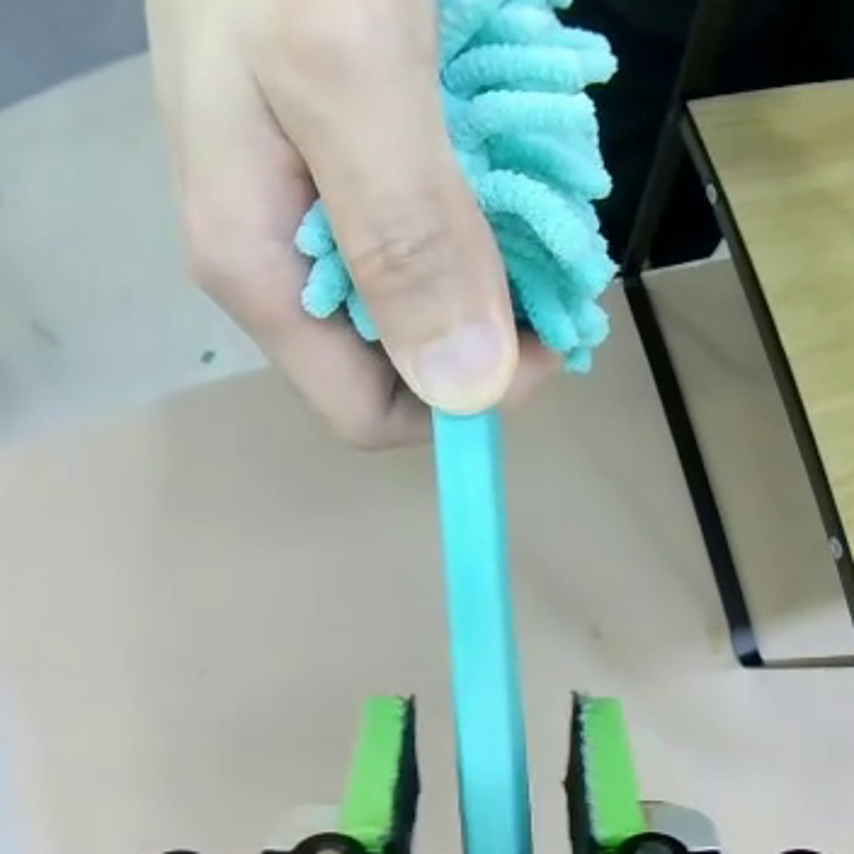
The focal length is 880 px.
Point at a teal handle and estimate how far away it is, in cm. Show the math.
Position in the image: (471, 481)
Edges: (457, 737), (524, 732)
Span in the image = √((524 − 457)² + (737 − 732)²) = 67 px
Physical span ≈ 1.0 cm
Distance from the camera = focal length × physical span / span in the image = 880 × 1.0 / 67 = 13.1 cm
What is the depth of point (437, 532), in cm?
42.4
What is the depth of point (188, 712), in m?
0.410
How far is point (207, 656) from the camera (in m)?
0.415
